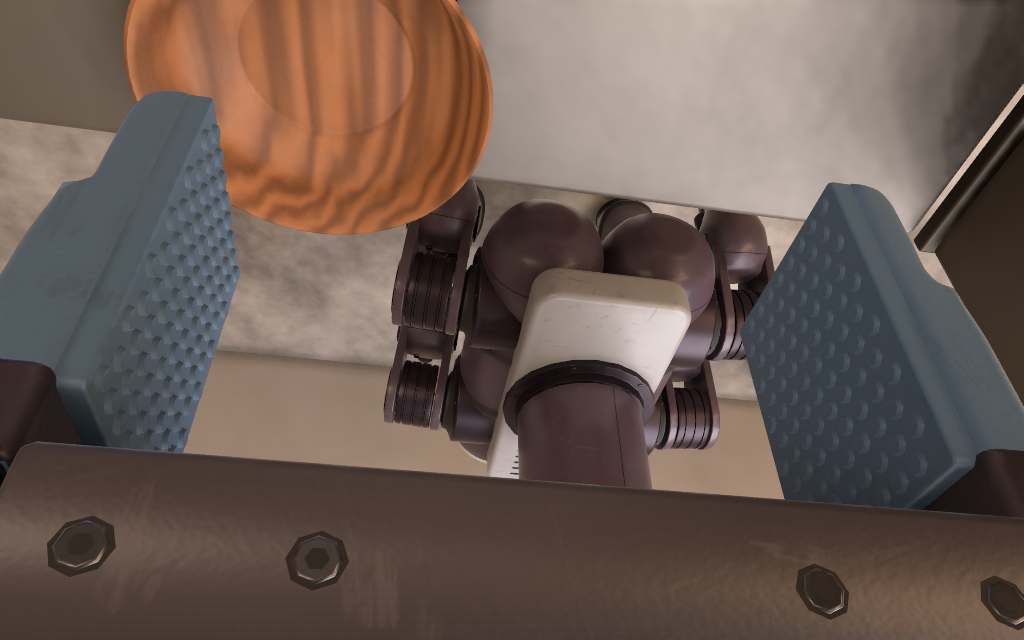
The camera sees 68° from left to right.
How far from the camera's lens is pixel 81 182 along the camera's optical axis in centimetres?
9.4

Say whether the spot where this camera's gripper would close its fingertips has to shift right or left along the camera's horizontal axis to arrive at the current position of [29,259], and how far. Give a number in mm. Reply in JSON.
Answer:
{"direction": "left", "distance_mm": 54}

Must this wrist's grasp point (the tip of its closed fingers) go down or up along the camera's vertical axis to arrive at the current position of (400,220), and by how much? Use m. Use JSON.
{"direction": "up", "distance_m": 0.049}

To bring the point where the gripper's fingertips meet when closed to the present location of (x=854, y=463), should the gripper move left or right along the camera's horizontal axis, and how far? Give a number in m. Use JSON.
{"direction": "right", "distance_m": 0.048}

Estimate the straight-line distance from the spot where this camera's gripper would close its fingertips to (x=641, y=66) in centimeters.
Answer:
37.5

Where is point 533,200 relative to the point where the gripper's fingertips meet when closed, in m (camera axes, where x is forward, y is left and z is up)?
(0.819, -0.026, 0.133)

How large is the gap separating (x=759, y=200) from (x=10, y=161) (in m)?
1.434

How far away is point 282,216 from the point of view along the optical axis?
1.621ft

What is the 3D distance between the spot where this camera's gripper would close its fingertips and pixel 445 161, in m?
0.362

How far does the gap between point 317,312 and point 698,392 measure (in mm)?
936

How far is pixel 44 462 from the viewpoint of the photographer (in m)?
0.063

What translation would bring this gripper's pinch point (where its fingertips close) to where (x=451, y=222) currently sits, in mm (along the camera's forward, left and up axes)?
(827, 77, 107)

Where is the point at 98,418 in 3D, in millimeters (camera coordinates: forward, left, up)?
(81, 44, -10)

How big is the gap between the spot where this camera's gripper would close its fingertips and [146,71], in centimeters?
37.4

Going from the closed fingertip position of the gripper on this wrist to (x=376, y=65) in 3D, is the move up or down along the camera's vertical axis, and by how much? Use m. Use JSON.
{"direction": "up", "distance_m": 0.138}

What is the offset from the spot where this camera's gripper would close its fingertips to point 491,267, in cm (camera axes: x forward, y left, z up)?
(78.7, 2.5, 4.8)

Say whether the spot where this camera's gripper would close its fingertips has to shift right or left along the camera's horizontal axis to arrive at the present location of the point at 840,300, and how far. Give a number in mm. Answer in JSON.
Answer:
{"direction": "right", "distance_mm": 48}

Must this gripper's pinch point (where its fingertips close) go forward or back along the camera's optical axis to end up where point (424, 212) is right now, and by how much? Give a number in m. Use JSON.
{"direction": "forward", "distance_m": 0.357}

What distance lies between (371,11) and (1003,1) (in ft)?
1.190

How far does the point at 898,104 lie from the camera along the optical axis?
49.1 cm
